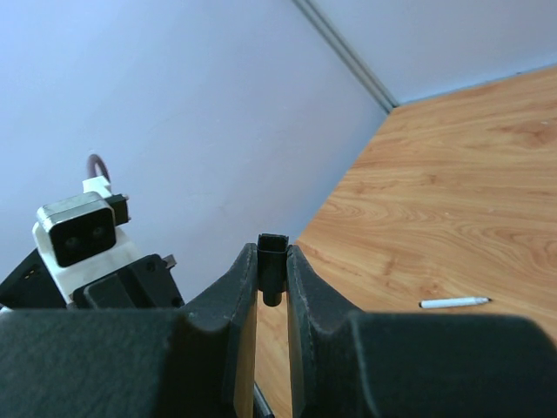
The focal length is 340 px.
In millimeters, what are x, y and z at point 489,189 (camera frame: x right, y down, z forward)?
(305, -25, 480)

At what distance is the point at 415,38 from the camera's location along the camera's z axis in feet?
2.327

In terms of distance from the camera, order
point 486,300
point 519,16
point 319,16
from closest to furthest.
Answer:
point 486,300, point 519,16, point 319,16

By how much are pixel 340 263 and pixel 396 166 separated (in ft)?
0.791

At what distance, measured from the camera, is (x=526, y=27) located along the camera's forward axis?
1.805 feet

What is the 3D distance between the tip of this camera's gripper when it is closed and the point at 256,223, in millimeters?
698

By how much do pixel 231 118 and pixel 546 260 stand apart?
64.6 centimetres

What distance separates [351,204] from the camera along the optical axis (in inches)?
29.18

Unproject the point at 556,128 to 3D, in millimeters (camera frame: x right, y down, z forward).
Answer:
(387, -108, 463)

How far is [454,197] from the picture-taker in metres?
0.521

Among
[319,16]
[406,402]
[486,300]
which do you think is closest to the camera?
[406,402]

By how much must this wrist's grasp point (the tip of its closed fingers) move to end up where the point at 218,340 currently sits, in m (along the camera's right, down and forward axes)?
(-0.001, -0.002, -0.106)

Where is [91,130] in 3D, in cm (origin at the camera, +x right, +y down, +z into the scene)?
(-37.9, -15.8, 69.1)

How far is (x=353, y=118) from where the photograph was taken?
91.7cm

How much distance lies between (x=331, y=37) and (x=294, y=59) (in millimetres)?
114

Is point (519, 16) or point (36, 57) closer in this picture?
point (519, 16)

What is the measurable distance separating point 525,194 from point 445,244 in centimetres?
11.6

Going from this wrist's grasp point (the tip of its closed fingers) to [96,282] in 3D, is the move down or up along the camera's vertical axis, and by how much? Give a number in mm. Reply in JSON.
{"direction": "down", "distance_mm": 30}

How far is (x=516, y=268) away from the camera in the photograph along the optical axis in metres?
0.377

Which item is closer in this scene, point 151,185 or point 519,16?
point 519,16

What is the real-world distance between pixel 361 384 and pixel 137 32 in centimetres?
82.7

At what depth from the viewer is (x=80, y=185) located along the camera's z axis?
69.5cm

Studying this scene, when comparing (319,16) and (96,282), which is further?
(319,16)

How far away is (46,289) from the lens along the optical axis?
0.269m

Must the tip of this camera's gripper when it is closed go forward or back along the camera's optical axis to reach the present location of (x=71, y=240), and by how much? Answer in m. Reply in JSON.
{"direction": "forward", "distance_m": 0.074}

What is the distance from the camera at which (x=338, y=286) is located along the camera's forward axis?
1.921ft

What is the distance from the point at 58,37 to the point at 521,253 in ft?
2.782
